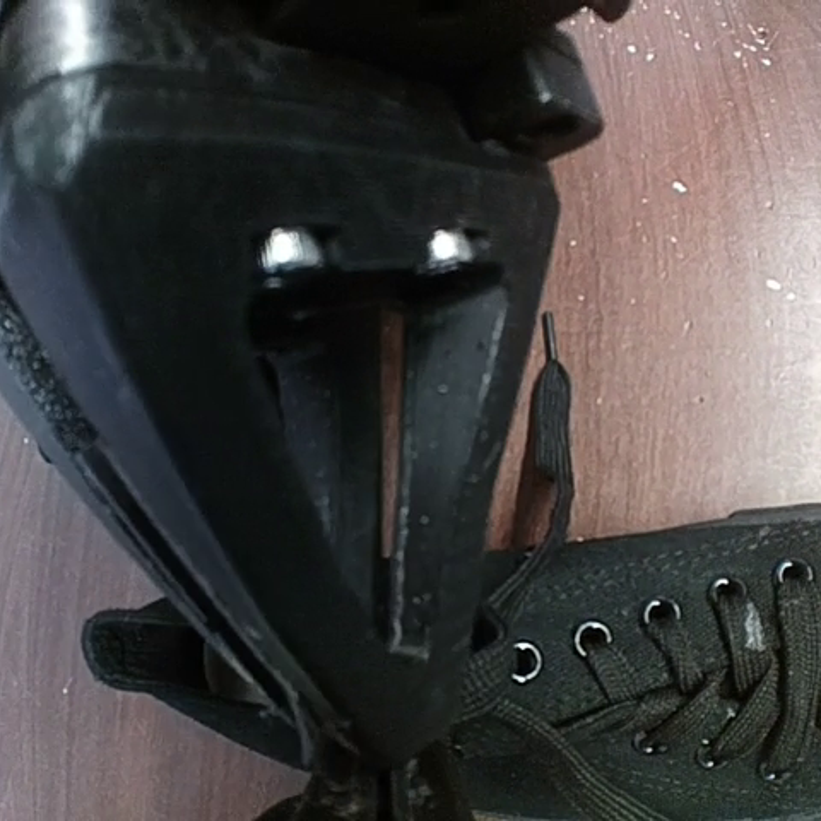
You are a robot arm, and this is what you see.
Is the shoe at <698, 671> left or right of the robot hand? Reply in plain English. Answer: The shoe at <698, 671> lies to the gripper's right.
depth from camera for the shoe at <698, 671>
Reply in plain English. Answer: From the viewpoint of this photo, the shoe at <698, 671> is 10.3cm away.
